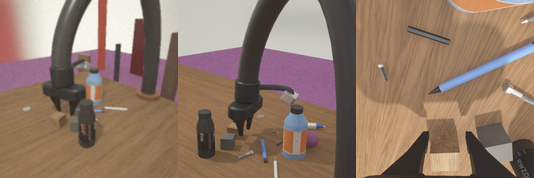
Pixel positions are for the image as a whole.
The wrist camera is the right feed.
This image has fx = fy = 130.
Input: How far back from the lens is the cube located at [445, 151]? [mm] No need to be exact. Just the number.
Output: 146
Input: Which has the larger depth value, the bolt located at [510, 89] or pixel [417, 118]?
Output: pixel [417, 118]
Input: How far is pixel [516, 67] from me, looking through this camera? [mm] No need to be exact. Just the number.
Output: 135
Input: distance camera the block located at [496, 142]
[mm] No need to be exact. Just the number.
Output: 146
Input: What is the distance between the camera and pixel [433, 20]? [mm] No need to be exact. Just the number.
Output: 113
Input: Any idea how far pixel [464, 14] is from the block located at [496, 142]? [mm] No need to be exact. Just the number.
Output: 131
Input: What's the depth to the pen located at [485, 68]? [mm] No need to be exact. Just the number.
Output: 126
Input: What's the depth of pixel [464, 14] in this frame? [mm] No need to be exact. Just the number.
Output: 112
